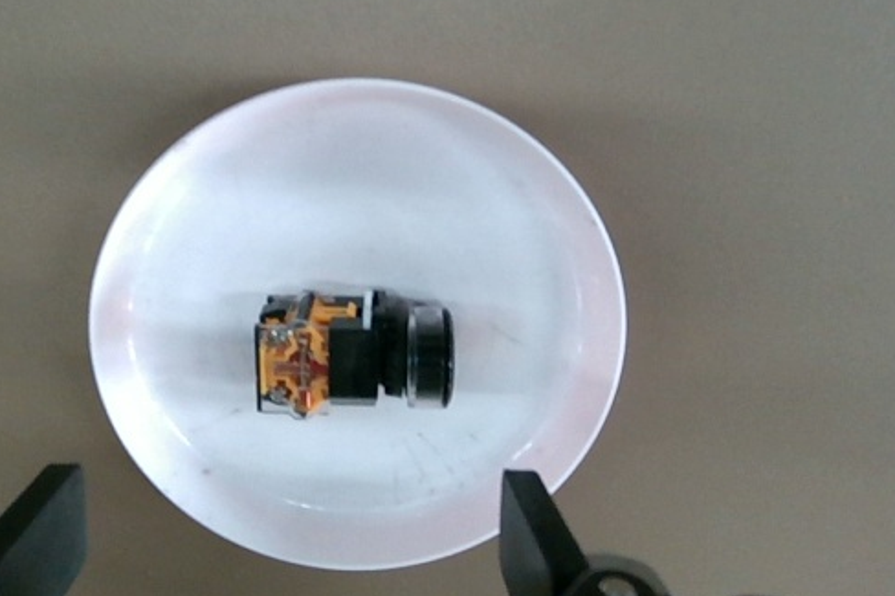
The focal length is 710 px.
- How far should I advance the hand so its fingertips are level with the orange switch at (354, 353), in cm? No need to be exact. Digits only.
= 7
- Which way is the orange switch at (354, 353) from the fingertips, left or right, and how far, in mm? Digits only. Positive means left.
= -15
